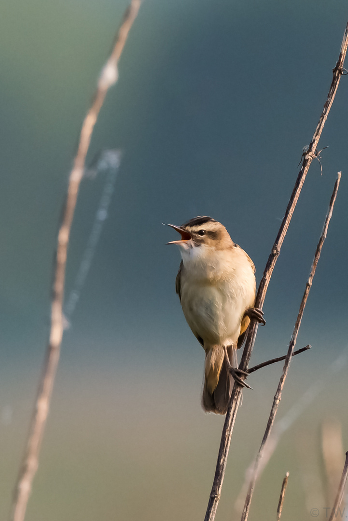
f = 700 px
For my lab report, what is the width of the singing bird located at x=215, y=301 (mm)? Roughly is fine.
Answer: approx. 41 mm
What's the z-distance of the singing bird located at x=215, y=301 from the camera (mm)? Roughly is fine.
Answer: approx. 386 mm
